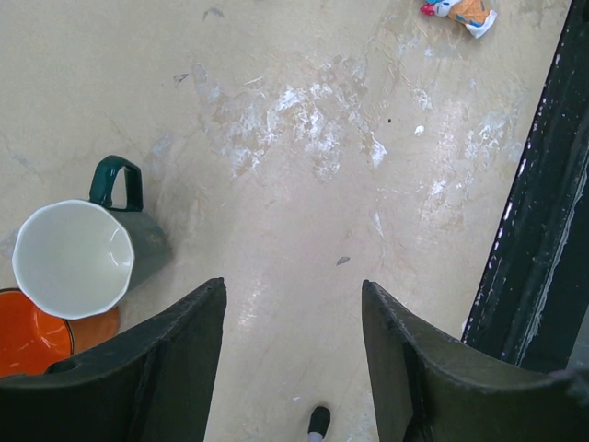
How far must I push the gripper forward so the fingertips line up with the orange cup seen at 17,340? 7.4 cm
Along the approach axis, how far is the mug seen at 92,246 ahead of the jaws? 12.9 cm
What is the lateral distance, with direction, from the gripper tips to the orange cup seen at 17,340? left 25.5 cm
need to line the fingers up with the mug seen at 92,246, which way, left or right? left
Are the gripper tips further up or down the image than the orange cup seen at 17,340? up
